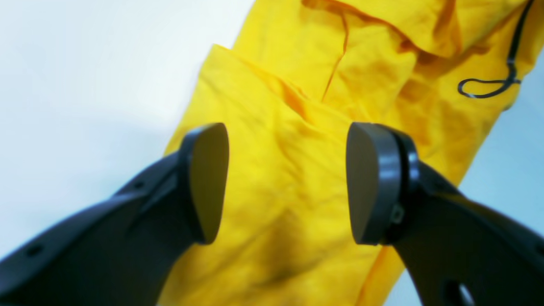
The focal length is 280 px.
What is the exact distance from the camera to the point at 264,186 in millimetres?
189

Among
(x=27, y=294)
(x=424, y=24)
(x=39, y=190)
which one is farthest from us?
(x=39, y=190)

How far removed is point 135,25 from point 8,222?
0.656 ft

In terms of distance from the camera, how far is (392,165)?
78 mm

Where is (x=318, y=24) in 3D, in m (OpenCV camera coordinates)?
(0.031, -0.086, 0.189)

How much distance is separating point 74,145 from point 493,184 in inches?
12.36

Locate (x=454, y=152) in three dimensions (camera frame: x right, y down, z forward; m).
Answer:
(0.123, 0.000, 0.182)

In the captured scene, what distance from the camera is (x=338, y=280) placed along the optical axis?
0.629ft

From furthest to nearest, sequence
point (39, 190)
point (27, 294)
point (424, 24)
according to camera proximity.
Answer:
point (39, 190), point (424, 24), point (27, 294)

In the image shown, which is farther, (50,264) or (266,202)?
(266,202)

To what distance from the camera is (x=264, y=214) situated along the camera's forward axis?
0.623 feet

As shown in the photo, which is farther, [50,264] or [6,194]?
[6,194]

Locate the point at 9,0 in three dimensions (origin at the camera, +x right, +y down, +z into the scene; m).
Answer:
(-0.207, -0.121, 0.238)

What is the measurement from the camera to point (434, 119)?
182 millimetres

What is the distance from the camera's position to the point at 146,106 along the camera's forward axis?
0.217 m

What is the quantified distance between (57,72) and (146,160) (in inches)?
3.97

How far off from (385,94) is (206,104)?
0.121 m

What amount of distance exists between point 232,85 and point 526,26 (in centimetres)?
20.0

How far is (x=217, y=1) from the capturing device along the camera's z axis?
0.652 ft

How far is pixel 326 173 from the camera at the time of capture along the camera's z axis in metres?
0.186

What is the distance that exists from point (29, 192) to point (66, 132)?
2.51 inches

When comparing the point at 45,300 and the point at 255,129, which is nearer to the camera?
the point at 45,300

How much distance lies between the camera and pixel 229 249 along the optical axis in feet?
0.632
